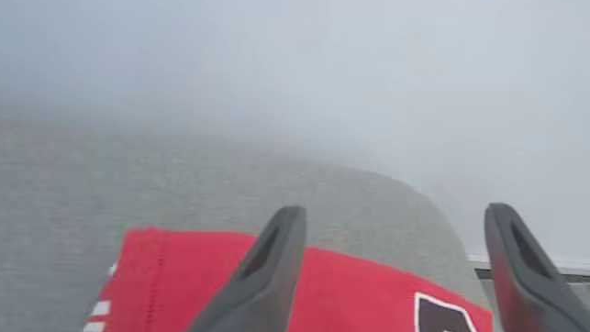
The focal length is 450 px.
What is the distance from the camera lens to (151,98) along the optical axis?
47.0 centimetres

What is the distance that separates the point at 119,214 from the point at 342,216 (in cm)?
13.2

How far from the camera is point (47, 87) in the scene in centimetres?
45.5

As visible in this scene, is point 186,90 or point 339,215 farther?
point 186,90

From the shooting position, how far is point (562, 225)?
25.76 inches

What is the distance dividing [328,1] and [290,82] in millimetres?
88

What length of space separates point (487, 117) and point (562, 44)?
0.366 feet

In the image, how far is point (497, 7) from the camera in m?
0.415

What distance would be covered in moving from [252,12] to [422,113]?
0.203m

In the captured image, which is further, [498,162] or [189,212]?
[498,162]

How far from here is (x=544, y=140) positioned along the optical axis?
1.740 ft

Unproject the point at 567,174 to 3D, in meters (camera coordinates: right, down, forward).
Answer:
(0.382, 0.008, 0.577)

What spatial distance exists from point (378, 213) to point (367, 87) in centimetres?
18.2

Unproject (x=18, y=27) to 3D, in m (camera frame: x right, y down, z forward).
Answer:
(-0.214, -0.108, 0.422)

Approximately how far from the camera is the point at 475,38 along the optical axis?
0.436m

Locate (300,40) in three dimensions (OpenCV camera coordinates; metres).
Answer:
(0.006, -0.114, 0.436)

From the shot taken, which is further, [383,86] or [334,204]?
[383,86]

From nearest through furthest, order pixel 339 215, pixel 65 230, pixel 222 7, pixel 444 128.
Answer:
pixel 65 230 → pixel 339 215 → pixel 222 7 → pixel 444 128

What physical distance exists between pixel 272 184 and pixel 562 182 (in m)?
0.479

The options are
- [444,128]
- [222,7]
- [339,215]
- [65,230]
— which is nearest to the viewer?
[65,230]

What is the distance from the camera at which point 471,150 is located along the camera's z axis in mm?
535

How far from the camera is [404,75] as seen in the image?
46.2 cm

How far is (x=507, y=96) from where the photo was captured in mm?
484
